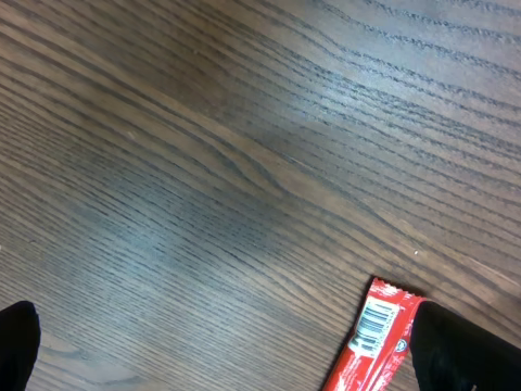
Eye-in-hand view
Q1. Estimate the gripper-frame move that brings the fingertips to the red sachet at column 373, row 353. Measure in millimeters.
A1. 86 millimeters to the right; 91 millimeters down; 65 millimeters forward

